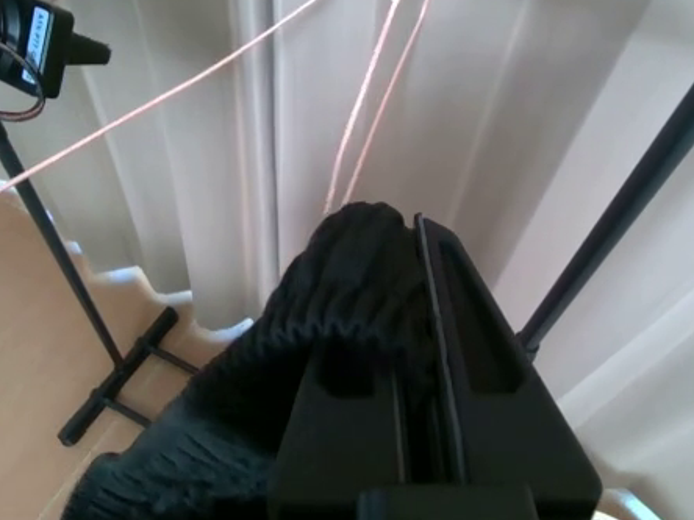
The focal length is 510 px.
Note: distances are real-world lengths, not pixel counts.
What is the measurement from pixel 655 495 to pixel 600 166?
917 mm

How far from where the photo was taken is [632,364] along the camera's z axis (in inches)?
33.25

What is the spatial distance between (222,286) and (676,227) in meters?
0.96

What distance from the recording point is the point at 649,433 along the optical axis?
947 millimetres

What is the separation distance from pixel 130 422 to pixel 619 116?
1.22 m

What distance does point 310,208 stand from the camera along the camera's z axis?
893 millimetres

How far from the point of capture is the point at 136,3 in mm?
730

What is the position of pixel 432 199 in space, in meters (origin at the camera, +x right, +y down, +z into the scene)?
(0.132, -0.094, 0.778)

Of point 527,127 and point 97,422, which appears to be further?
point 97,422

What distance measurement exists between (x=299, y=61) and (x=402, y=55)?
14.6 centimetres

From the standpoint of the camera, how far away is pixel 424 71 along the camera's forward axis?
618 millimetres

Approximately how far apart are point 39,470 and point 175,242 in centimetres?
59.8

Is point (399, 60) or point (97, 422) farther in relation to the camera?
point (97, 422)

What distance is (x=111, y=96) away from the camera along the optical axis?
0.92 metres

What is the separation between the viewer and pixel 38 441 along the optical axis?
3.940ft

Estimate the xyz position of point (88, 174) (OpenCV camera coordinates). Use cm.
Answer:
(-61.6, -20.5, 122.3)

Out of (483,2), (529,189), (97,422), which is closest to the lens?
(483,2)

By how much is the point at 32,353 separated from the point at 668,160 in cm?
148.0

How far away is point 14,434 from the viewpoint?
120.3 cm

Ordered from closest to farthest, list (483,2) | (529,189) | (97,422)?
(483,2) → (529,189) → (97,422)

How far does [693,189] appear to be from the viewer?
57.6 cm

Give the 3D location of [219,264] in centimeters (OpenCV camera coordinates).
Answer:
(-29.4, 1.1, 118.6)

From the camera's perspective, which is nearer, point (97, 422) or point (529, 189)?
point (529, 189)
